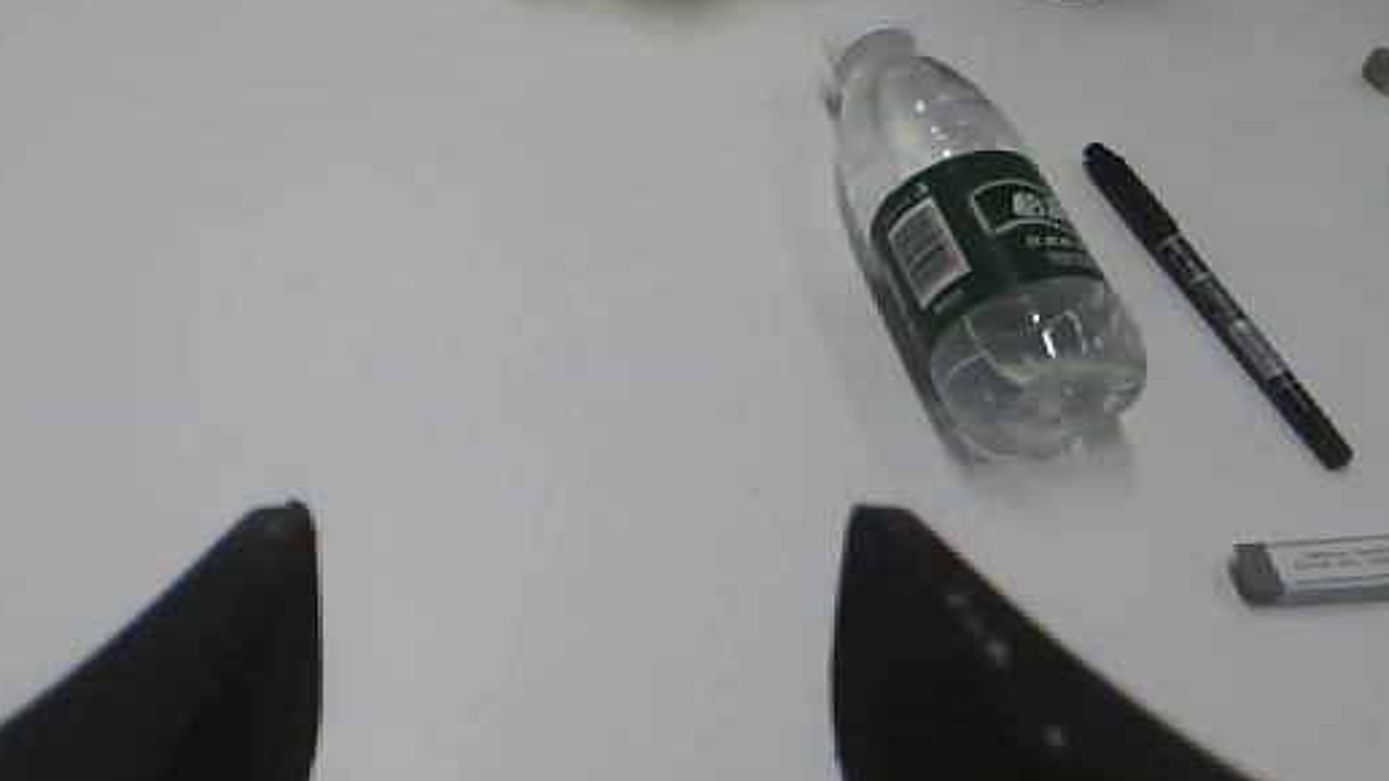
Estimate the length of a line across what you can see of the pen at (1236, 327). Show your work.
True span ≈ 13.9 cm
Edges: (1088, 146), (1345, 461)
Apparent span = √((1345 - 1088)² + (461 - 146)²) = 407 px
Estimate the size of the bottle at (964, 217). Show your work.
True span ≈ 16.4 cm
Edges: (867, 25), (1076, 438)
Apparent span = √((1076 - 867)² + (438 - 25)²) = 463 px
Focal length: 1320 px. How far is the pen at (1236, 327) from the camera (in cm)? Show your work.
Depth = focal length × true span / apparent span = 1320 × 13.9 / 407 = 45.1 cm
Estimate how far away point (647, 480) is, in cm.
40.4
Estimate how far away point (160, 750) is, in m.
0.079
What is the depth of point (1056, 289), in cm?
38.8
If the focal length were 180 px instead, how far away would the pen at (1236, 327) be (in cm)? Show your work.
Depth = focal length × true span / apparent span = 180 × 13.9 / 407 = 6.1 cm
